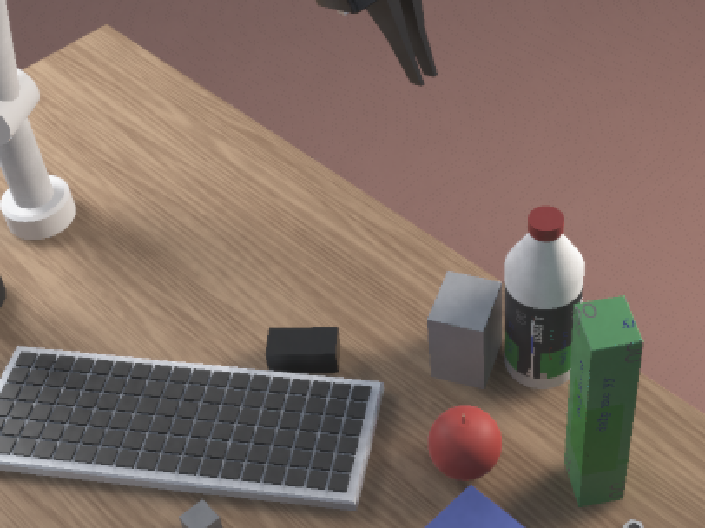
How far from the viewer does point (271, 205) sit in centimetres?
130.0

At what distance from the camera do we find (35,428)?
110.4cm

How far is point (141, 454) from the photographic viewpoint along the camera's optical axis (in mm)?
1073

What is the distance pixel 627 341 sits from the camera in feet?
2.831

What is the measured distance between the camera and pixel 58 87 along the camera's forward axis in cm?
147.6

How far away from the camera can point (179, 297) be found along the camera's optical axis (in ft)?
4.002

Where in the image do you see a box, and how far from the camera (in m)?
(601,398), 0.904 m

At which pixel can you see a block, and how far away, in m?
(466, 329), 1.052 m

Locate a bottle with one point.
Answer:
(542, 301)

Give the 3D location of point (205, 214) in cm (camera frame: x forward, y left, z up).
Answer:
(130.0, 15.7, 5.3)

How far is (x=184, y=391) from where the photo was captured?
1.120m

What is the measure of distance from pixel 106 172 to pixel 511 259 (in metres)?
0.540

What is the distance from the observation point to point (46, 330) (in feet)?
3.956

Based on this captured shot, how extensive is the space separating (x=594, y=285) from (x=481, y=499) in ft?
3.962

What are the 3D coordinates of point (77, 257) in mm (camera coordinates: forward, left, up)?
(1272, 285, 7)
